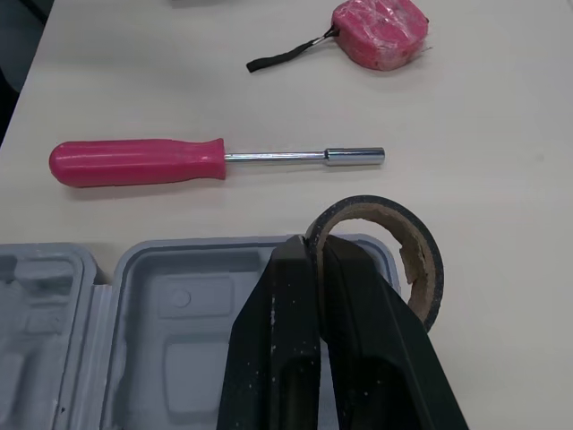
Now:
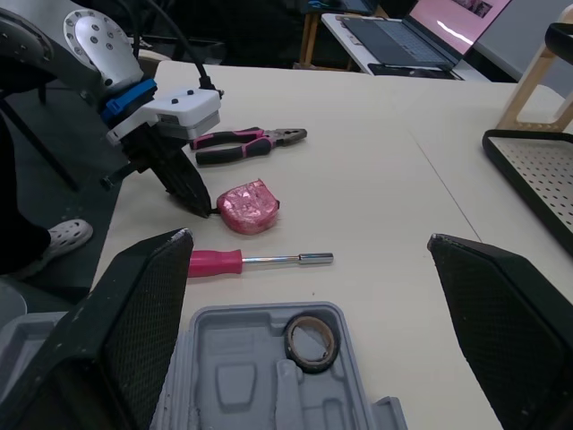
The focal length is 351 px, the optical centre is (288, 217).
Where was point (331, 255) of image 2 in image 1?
[382, 152]
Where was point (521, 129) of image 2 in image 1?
out of view
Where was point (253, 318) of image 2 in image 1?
[237, 259]
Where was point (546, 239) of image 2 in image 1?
out of view
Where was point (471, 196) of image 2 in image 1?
out of view
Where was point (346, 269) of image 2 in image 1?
[405, 177]
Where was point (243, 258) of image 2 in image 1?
[226, 154]
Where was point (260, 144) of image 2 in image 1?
out of view
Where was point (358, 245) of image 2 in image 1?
[428, 136]
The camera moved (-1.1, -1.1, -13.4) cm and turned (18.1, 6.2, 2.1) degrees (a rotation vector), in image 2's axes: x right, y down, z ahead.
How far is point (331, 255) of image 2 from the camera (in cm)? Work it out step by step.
In image 1: (382, 152)
Lens distortion: small
With the camera's turn undone = (382, 152) rotated by (-18.1, -6.2, -2.1) degrees = (341, 262)
Shift in x = 341 - 331 = 10 px
Pixels from centre = 341 - 288 = 53 px
Depth = (focal length × move right - pixels from centre × move ahead) / shift = (351 × (-1.1) - 53 × (-13.4)) / 10 = (-386.1 - (-710.2)) / 10 = 324.1 / 10 = 32.4 cm
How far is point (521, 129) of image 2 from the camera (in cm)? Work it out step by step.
In image 1: out of view, so can't triangulate
Depth ≈ 50.9 cm
